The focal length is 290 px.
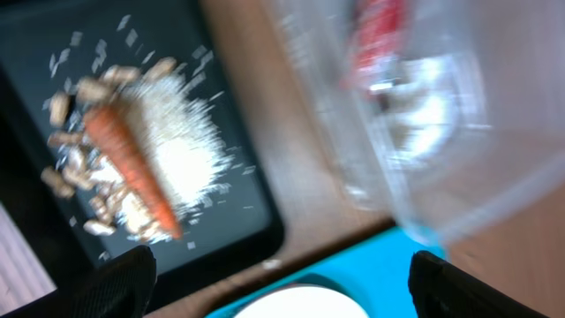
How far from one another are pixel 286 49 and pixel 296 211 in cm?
16.0

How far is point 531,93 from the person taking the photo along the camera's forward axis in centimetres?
29.0

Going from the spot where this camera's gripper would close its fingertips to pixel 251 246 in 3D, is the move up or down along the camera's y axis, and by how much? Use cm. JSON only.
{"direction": "down", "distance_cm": 5.5}

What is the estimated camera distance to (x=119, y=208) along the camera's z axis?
25.3cm

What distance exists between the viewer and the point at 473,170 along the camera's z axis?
1.048 ft

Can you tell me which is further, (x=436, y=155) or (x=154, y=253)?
(x=436, y=155)

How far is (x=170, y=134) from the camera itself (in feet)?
0.823

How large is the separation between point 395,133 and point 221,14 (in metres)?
0.209

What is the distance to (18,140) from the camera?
0.227 meters

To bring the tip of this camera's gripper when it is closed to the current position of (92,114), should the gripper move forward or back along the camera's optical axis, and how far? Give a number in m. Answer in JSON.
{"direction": "forward", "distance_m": 0.114}

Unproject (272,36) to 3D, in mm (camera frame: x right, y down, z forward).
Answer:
(-10, -112, 260)

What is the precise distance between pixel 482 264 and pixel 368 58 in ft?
1.043

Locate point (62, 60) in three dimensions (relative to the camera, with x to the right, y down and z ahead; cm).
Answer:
(-17.5, -7.9, 22.5)

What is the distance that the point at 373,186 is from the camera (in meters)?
0.315

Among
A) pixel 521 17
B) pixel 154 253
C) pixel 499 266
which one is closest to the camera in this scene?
pixel 154 253

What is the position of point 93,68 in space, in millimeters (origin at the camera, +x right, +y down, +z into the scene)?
(-154, -74, 230)

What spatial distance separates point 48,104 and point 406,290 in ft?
1.362

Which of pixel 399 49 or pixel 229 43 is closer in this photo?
pixel 229 43

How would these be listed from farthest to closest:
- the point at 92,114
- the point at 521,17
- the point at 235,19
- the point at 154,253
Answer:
the point at 521,17 > the point at 154,253 > the point at 235,19 > the point at 92,114

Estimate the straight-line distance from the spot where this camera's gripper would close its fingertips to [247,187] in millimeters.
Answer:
189

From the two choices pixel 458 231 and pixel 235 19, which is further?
pixel 235 19

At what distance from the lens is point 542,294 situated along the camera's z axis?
0.416 metres

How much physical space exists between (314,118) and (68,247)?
0.246 meters

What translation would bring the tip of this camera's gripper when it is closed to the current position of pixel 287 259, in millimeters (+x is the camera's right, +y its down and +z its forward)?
(5, 73, 212)

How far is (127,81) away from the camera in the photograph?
0.776ft

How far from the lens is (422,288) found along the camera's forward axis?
0.087 m

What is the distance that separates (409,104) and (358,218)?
0.442ft
